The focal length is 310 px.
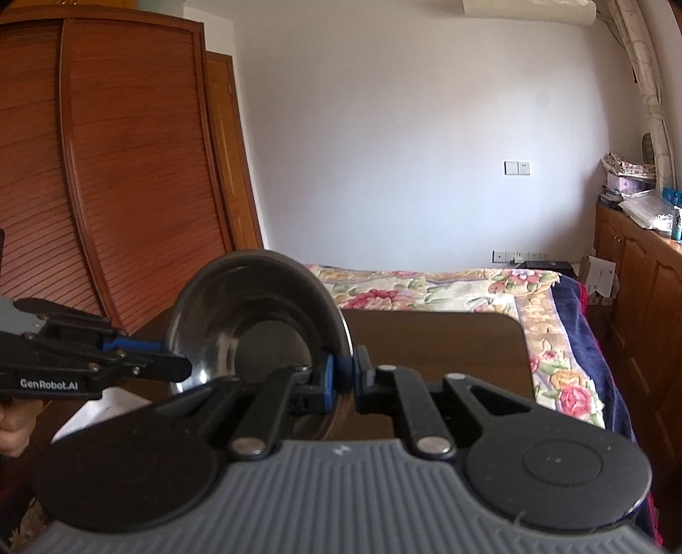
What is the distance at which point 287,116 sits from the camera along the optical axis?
206.0cm

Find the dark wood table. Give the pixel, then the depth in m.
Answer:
[435,354], 0.357 m

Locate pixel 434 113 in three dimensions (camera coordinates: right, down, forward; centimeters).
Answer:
(53.1, -102.7, 167.7)

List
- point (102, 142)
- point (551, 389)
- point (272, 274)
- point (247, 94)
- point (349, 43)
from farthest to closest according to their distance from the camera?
1. point (247, 94)
2. point (349, 43)
3. point (102, 142)
4. point (551, 389)
5. point (272, 274)

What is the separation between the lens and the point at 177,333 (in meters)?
0.164

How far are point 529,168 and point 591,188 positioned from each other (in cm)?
43.2

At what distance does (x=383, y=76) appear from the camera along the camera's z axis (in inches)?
66.54

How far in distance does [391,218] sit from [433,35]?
1266 millimetres

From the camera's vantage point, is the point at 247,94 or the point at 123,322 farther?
the point at 247,94

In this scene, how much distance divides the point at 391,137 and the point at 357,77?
477 mm

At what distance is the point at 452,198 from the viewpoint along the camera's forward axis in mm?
1853

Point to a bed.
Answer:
(448, 286)

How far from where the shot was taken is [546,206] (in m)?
1.608

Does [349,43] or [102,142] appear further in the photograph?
[349,43]

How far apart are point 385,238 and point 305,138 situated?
912 mm

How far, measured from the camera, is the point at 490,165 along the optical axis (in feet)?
5.474

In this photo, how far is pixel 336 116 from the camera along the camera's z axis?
192.5cm

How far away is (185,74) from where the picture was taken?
1039 millimetres

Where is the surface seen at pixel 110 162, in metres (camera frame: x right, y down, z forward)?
(-0.806, -0.416, 0.805)
